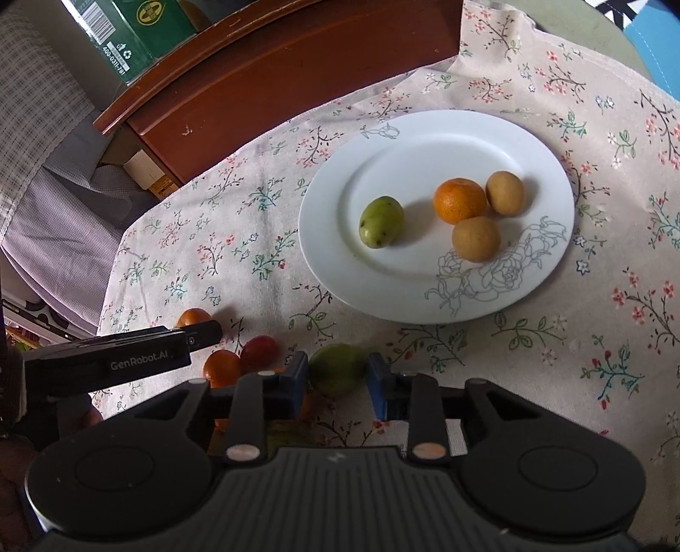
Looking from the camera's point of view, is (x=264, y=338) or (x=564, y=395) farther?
(x=264, y=338)

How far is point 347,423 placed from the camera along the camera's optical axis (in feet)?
0.551

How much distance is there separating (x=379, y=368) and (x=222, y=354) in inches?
4.93

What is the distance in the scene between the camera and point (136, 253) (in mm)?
370

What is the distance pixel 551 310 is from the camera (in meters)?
0.150

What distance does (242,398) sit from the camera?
80 mm

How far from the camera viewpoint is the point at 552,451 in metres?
0.048

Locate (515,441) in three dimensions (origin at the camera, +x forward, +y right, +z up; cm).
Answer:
(5.4, 3.9, -3.4)

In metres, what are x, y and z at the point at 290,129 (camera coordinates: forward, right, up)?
(0.341, -0.053, 0.185)

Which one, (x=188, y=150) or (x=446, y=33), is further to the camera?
(x=188, y=150)

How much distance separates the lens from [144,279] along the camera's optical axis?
1.089 ft

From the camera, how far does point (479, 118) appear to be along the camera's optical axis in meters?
0.228

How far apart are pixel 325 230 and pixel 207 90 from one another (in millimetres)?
241

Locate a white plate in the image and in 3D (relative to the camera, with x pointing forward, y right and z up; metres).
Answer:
[425,140], at (0.250, 0.079, 0.127)

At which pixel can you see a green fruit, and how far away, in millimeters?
(381, 221), 195 millimeters

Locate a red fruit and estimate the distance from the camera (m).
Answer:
[260, 348], 0.202 m

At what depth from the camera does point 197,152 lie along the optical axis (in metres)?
0.361

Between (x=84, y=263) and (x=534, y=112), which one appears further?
(x=84, y=263)

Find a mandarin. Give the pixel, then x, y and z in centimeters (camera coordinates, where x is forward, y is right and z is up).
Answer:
[459,201], at (17.7, 7.5, 5.1)

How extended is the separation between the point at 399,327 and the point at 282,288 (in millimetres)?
97

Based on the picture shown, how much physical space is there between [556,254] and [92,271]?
733 mm
